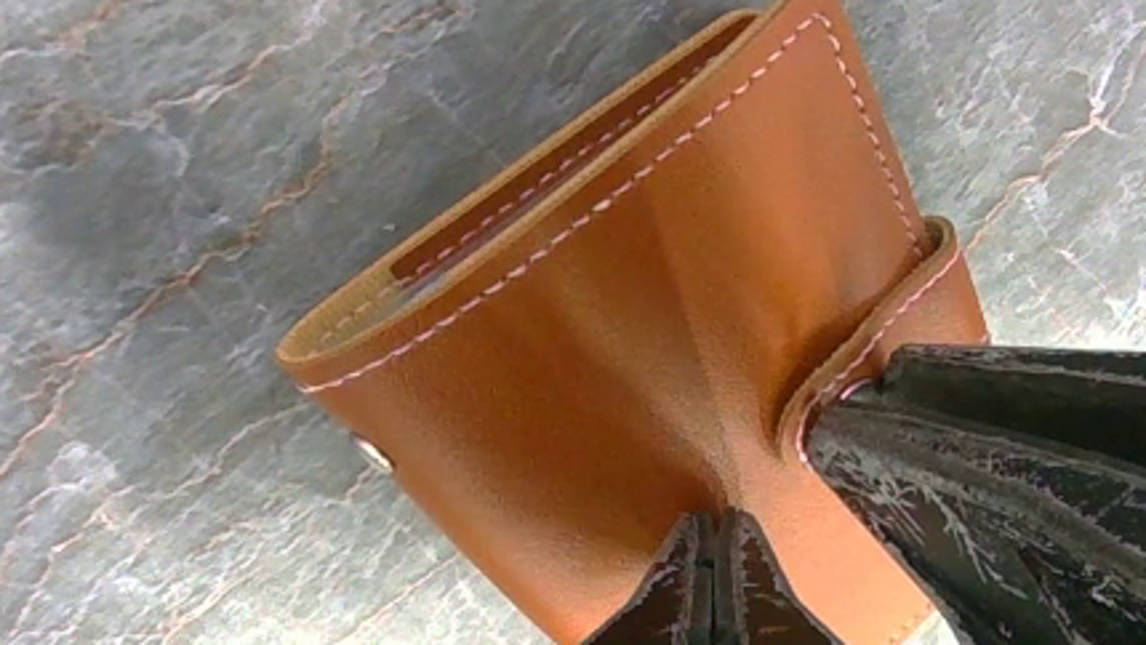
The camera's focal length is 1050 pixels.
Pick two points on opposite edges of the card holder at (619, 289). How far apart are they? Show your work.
Physical size ≈ 8.1 cm
Edge pixels: (481, 568), (953, 230)
Size in the image = √((953 - 481)² + (568 - 230)²) = 581 px
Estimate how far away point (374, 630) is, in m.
0.15
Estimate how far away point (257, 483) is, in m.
0.13
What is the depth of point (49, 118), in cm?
10.3
